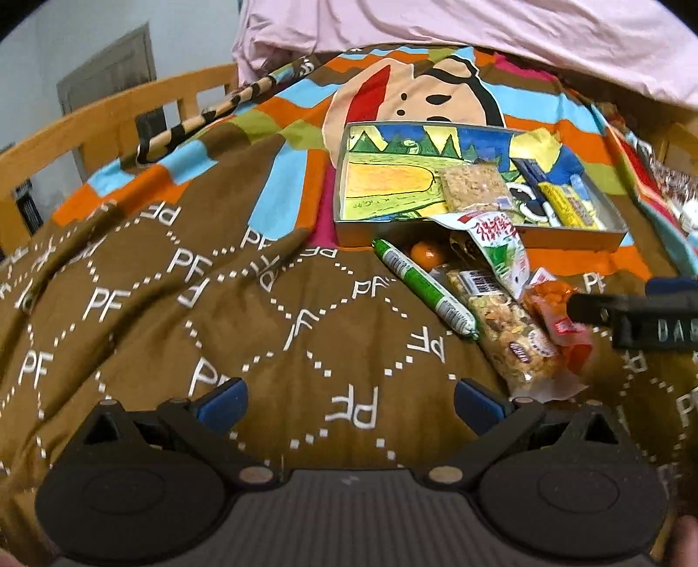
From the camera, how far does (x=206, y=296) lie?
20.3cm

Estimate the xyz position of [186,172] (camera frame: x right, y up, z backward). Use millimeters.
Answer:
(-182, 144, -304)

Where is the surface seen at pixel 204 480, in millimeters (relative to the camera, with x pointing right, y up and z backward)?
(-30, -36, -53)

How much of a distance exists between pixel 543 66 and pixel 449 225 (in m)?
0.633

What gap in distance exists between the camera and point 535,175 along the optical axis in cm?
37.9

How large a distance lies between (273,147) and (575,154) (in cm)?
48.1

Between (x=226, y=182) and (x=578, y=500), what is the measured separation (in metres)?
0.351

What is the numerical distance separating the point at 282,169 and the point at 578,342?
35.7 cm

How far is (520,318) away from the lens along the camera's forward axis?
0.658 ft

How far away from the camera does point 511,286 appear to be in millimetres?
225

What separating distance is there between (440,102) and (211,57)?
99.9 centimetres

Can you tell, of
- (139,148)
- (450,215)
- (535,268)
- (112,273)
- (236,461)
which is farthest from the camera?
(139,148)

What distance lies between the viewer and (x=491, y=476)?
0.055 metres

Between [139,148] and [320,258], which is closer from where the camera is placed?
[320,258]

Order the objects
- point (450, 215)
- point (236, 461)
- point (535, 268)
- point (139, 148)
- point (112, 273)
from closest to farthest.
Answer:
point (236, 461)
point (112, 273)
point (450, 215)
point (535, 268)
point (139, 148)

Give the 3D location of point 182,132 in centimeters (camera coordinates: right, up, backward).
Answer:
(-26.5, 26.7, -40.5)

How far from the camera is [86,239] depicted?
0.207m

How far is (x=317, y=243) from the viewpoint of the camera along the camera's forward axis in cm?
30.9

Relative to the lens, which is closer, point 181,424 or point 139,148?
point 181,424

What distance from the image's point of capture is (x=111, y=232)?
21.4 cm

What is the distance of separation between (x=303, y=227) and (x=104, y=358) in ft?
0.703

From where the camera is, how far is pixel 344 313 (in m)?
0.226

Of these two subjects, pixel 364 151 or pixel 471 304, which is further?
pixel 364 151
